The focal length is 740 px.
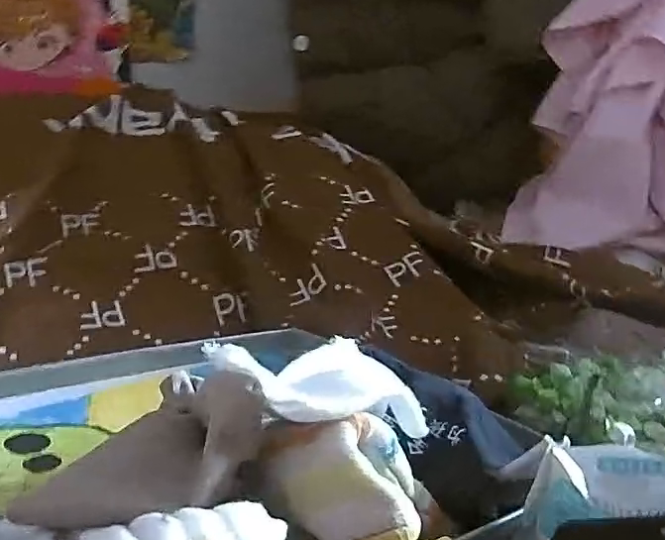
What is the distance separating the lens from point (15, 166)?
0.57m

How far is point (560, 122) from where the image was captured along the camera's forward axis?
27.57 inches

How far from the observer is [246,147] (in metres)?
0.70

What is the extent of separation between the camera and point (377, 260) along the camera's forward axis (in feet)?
1.97

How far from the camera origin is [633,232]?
0.58 m

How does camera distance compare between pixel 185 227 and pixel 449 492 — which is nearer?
pixel 449 492

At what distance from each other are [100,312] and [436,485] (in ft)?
1.02

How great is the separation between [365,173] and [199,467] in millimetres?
573

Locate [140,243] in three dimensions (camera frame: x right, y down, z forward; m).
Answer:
(-0.147, -0.024, 0.564)

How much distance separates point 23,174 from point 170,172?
132 millimetres

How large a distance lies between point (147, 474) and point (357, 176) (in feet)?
1.83

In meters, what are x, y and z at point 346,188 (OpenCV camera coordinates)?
(0.013, -0.074, 0.674)

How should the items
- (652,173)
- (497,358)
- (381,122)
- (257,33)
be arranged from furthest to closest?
(257,33) > (381,122) > (652,173) > (497,358)

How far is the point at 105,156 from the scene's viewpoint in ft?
2.08

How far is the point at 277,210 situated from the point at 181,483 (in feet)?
1.36

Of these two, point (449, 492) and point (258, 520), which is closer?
point (258, 520)

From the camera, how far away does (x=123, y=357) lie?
430 millimetres

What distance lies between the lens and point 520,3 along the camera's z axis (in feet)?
2.49

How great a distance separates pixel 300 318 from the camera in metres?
0.53

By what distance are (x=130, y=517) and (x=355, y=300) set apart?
1.080 feet

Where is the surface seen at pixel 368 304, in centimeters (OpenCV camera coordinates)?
(2.5, 2.4, 52.6)

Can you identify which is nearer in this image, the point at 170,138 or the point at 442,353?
the point at 442,353

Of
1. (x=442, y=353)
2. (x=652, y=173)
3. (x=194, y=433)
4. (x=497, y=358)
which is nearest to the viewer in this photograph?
(x=194, y=433)
